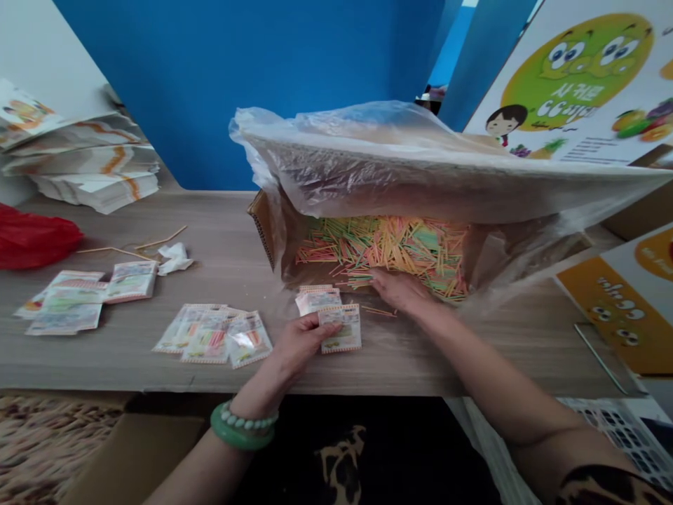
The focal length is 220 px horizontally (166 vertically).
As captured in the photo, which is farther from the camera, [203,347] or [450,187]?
[203,347]

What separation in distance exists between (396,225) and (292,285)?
277mm

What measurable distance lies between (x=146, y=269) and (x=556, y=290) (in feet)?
2.86

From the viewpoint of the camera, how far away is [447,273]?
0.46 m

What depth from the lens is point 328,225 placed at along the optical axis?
0.51 metres

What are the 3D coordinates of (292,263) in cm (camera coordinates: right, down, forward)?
(-9.3, 3.0, 46.7)

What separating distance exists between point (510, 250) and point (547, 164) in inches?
7.73

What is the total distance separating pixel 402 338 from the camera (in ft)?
1.23

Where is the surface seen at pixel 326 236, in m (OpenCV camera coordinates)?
(-0.023, -0.048, 0.503)

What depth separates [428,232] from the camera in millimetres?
478

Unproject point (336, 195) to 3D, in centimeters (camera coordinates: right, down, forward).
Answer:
(0.0, -6.6, 19.4)

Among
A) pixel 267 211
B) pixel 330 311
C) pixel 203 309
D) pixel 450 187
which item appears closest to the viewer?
pixel 450 187

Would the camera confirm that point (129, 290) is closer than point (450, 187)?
No

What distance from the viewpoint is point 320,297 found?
0.41 meters

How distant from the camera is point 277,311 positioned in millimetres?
402

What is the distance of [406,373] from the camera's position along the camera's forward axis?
1.097 feet

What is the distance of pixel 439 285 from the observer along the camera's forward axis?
44.7cm

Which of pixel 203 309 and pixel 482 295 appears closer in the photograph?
pixel 482 295

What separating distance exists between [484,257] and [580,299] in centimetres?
31.1

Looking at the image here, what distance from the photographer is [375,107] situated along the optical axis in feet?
0.87

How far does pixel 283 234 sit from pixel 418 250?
0.30 meters

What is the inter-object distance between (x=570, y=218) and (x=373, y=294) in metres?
0.31

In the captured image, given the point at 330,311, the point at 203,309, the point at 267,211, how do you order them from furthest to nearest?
the point at 203,309, the point at 330,311, the point at 267,211
